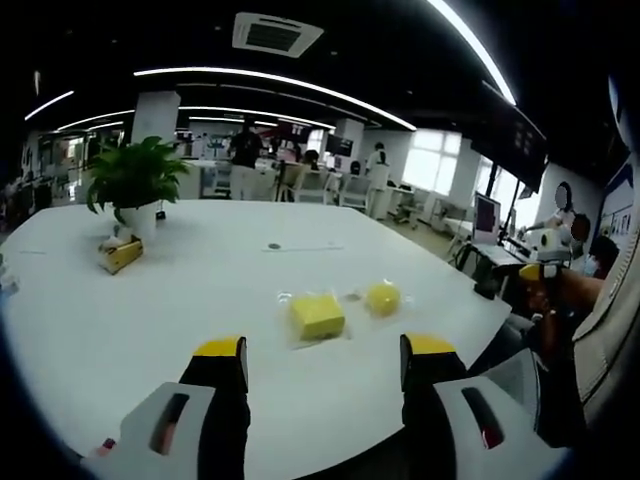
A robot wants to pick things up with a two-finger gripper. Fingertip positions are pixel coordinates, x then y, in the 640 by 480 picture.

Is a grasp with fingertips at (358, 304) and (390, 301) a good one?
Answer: No

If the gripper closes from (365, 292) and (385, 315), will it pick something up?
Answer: Yes

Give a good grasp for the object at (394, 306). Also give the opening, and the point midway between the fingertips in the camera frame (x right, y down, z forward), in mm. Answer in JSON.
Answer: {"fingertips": [[365, 294], [399, 308]], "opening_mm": 90, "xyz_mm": [139, 147, 481]}

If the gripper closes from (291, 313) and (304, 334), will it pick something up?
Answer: No

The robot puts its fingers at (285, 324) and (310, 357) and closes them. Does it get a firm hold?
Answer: No

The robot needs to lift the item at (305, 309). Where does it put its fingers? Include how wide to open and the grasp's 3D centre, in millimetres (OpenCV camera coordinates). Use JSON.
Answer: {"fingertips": [[286, 309], [310, 339]], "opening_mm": 86, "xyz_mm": [-48, 153, 367]}

